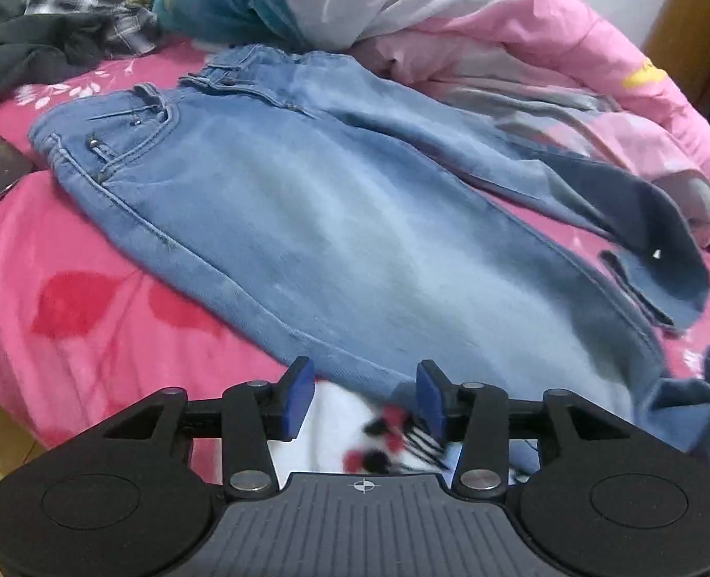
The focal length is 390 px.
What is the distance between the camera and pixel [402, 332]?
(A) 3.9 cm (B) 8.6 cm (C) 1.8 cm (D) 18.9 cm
(D)
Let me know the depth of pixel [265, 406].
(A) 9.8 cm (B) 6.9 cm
(A)
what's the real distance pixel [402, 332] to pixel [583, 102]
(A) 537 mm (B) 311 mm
(A)
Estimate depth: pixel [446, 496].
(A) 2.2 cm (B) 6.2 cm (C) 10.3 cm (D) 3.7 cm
(B)
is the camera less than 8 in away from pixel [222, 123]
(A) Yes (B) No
(B)
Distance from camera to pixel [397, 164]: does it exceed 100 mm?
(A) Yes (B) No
(A)
